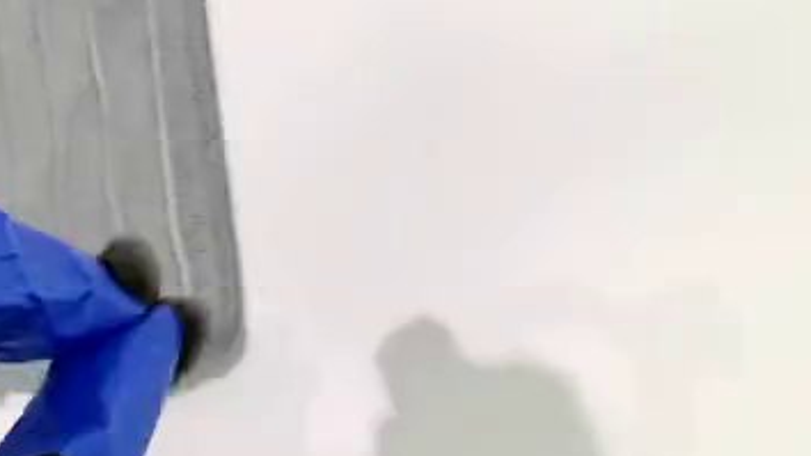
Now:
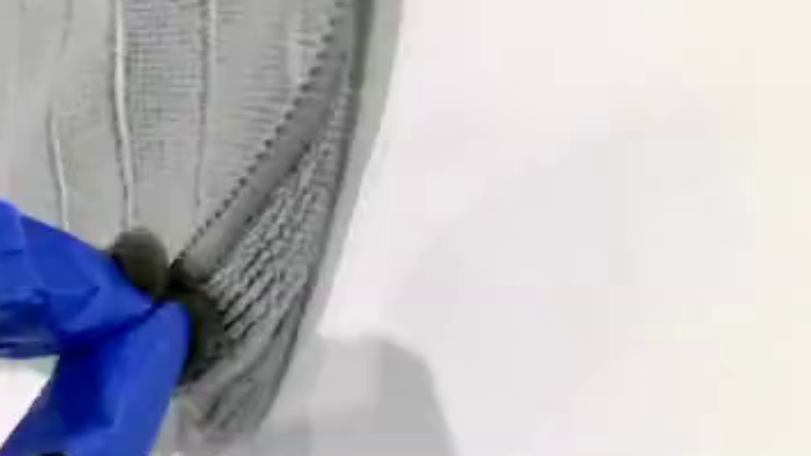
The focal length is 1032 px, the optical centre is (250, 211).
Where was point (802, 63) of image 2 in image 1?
[382, 118]
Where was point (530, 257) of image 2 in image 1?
[290, 233]
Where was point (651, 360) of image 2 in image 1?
[350, 272]
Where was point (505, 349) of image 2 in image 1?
[286, 285]
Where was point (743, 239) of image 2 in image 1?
[375, 203]
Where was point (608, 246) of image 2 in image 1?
[323, 219]
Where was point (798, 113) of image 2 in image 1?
[384, 141]
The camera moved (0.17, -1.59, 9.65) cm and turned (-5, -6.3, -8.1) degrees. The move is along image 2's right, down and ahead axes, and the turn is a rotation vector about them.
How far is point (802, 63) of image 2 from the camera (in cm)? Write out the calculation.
Same point in image 1: (382, 118)
Lens distortion: small
Without the rotation = (382, 118) rotated by (5, 6.3, 8.1) degrees = (520, 52)
Shift in x = 520 - 802 = -282 px
Pixels from centre = 520 - 250 = 270 px
Depth = (focal length * move right - pixels from centre * move ahead) / shift = (1032 * 0.17 - 270 * 9.65) / (-282) = (175.44 - 2605.5) / (-282) = -2430.06 / (-282) = 8.6 cm
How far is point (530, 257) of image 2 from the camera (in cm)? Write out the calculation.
Same point in image 1: (290, 233)
Lens distortion: small
Without the rotation = (290, 233) rotated by (5, 6.3, 8.1) degrees = (407, 156)
Shift in x = 407 - 530 = -123 px
Pixels from centre = 407 - 250 = 157 px
Depth = (focal length * move right - pixels from centre * move ahead) / shift = (1032 * 0.17 - 157 * 9.65) / (-123) = (175.44 - 1515.05) / (-123) = -1339.61 / (-123) = 10.9 cm
